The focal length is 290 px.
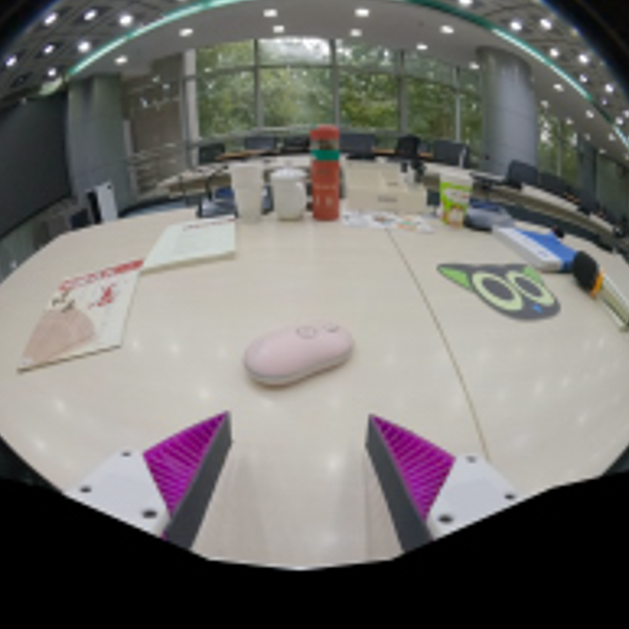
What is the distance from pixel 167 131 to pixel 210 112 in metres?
0.868

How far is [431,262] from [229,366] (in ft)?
1.214

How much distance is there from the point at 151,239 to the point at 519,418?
754mm

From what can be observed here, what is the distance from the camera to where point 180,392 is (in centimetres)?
23.9

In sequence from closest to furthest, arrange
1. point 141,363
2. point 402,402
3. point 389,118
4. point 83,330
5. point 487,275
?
point 402,402 → point 141,363 → point 83,330 → point 487,275 → point 389,118

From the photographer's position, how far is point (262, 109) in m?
4.104

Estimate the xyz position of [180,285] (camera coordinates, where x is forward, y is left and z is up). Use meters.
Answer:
(0.401, 0.203, 0.045)

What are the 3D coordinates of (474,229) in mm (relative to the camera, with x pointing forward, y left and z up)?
(626, -413, 215)

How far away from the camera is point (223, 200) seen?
0.703 metres

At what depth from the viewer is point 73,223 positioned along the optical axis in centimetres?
274.5

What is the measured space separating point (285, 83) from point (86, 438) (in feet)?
18.463

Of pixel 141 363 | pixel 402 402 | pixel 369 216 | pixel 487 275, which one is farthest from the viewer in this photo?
pixel 369 216

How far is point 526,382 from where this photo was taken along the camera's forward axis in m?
0.235

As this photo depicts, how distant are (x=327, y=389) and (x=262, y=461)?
87 millimetres

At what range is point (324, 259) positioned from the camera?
1.521 feet

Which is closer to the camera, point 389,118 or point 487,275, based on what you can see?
point 487,275

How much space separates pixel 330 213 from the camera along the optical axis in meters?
0.617

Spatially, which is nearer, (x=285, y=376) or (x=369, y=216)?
(x=285, y=376)

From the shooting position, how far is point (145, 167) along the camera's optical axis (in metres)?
4.228

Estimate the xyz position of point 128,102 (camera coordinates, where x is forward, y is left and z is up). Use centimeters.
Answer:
(331.2, 349.5, 408.7)

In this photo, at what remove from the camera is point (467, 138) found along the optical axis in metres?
4.361

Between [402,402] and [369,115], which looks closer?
[402,402]

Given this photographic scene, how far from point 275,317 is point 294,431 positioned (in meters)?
0.154
